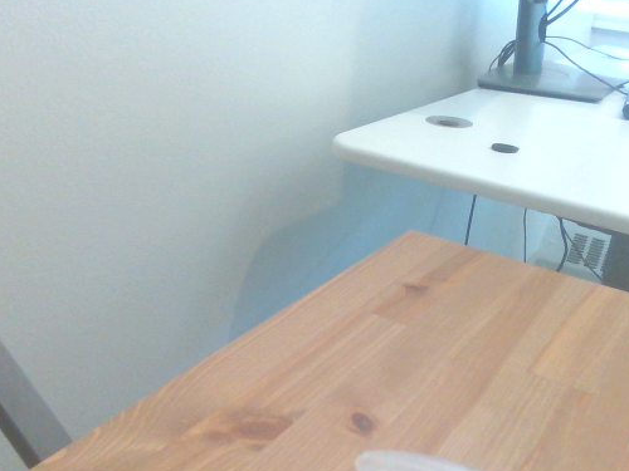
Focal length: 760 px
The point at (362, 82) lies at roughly 108.4 centimetres from the camera.
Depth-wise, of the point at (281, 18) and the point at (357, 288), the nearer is the point at (357, 288).
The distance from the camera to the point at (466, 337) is 56.1 centimetres.
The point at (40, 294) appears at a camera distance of 73.3 centimetres.
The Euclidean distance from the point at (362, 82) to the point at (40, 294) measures 55.4 centimetres.
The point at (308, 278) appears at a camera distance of 112.0 centimetres.
